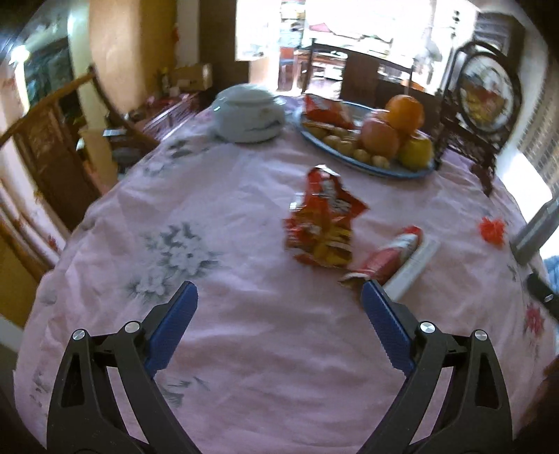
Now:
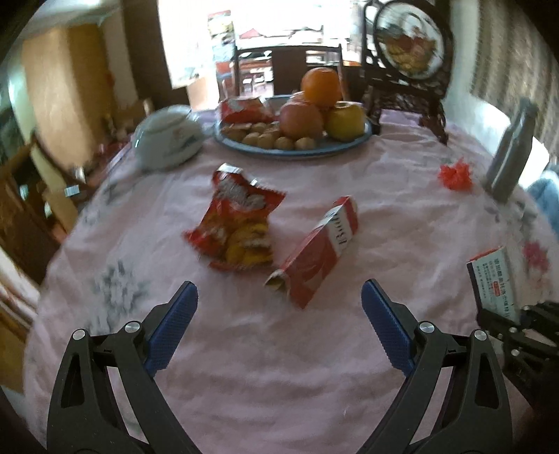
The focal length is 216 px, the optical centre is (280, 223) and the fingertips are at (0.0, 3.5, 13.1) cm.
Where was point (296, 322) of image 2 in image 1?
[359, 320]
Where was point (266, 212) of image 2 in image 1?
[348, 218]
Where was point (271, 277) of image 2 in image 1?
[350, 278]
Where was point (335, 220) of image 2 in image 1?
[409, 246]
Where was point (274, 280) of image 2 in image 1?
[349, 281]
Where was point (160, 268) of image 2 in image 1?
[234, 241]
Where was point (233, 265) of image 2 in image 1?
[317, 260]
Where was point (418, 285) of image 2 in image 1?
[446, 313]
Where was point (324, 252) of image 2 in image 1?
[392, 268]
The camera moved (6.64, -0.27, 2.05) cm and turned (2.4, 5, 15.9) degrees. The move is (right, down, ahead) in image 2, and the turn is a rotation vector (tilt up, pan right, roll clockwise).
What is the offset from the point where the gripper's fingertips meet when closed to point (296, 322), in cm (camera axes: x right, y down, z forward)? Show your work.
Same point in image 1: (359, 320)
Lens distortion: too large to triangulate
Depth ≈ 15.7 cm
Right of the camera ≈ 1.3 cm
Down from the camera ≈ 7.8 cm
From the fingertips = (right, down, depth) - fingertips = (1.3, 7.8, 15.7) - (0.0, 3.5, 13.1) = (1.3, 4.3, 2.6) cm
Between the fingers? no
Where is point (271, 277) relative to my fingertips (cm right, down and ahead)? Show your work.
Same point in image 1: (350, 278)
Lens distortion: small
Without the rotation = (350, 278) rotated by (-2.4, -5, -15.9) degrees = (344, 268)
Parallax in x = 344 - 271 = 73 px
Pixels from centre = 344 - 280 = 64 px
Depth = (focal length * move right - pixels from centre * move ahead) / parallax = (216 * 6.64 - 64 * 2.05) / 73 = (1434.24 - 131.2) / 73 = 1303.04 / 73 = 17.8 cm
Right of the camera ≈ -0.7 cm
Down from the camera ≈ 4.6 cm
From the fingertips = (right, down, depth) - fingertips = (-0.7, 4.6, 17.8) - (0.0, 3.5, 13.1) = (-0.7, 1.1, 4.7) cm
Between the fingers? no
